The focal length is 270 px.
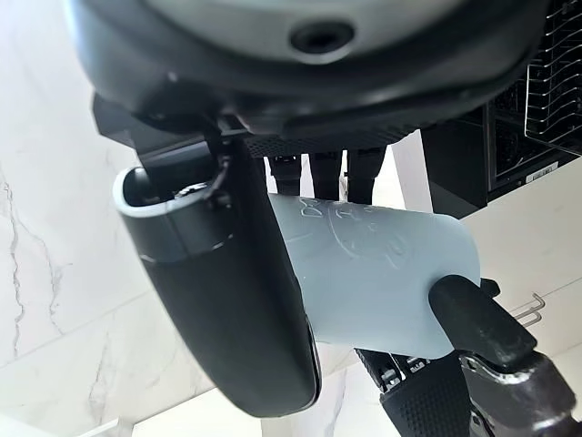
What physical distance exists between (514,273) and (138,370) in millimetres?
866

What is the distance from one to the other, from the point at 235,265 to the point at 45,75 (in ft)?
1.754

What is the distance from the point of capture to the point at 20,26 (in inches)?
14.58

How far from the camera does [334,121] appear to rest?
5.2 centimetres

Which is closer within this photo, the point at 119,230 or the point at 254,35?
the point at 254,35

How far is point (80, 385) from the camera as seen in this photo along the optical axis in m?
0.645

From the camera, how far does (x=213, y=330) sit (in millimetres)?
70

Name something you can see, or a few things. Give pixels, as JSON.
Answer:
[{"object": "cup", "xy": [372, 274]}]

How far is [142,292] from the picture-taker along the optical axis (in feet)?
1.854

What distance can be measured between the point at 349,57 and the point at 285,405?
0.092m

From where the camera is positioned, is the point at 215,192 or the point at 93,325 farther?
the point at 93,325

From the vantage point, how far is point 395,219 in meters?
0.131

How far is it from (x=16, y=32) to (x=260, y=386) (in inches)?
22.70

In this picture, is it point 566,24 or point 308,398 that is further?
point 566,24

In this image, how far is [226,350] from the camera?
7.4 centimetres

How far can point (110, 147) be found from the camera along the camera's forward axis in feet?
1.468

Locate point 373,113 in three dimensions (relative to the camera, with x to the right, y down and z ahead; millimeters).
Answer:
(15, -21, 50)

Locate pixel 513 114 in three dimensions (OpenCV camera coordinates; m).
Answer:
(0.304, -0.158, 0.375)
